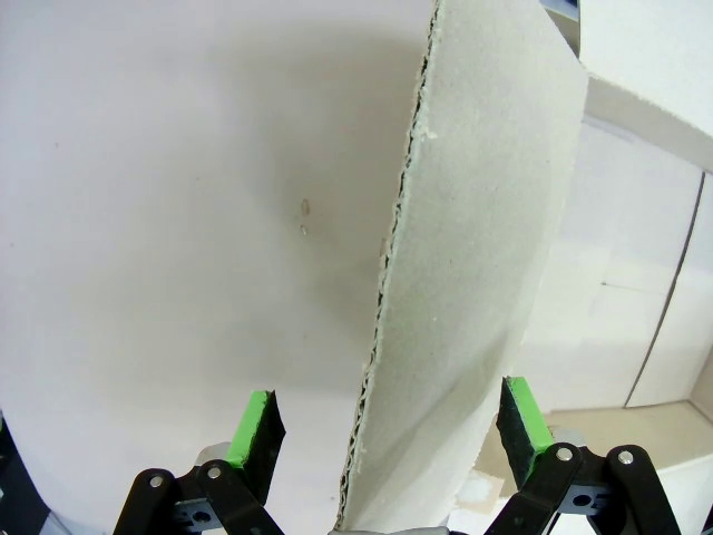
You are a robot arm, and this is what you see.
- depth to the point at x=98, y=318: 26.9 cm
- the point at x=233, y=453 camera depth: 9.9 cm
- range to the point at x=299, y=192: 24.9 cm
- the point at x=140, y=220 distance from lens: 24.7 cm
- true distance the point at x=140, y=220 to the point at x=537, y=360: 31.8 cm
